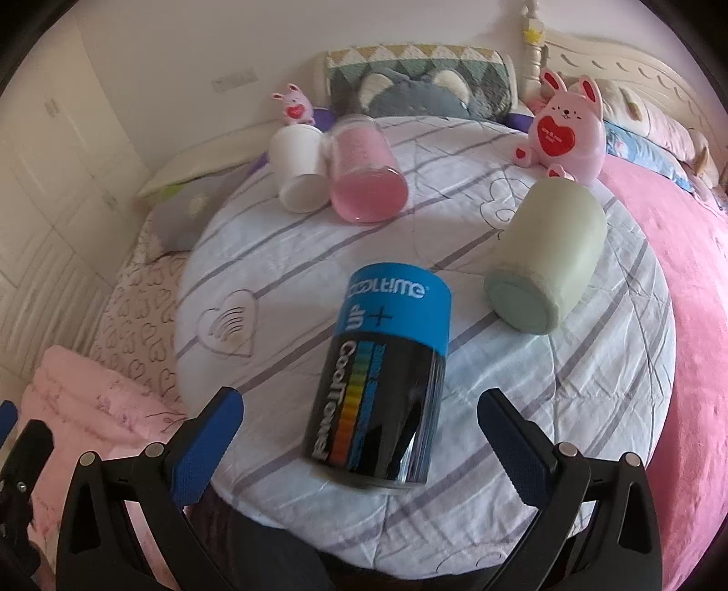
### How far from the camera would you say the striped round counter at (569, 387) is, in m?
0.144

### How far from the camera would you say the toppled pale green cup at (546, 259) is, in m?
0.136

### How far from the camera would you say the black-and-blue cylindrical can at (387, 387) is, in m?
0.114

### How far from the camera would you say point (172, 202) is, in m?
0.927

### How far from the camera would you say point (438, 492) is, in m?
0.132

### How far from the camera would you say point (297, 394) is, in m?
0.176

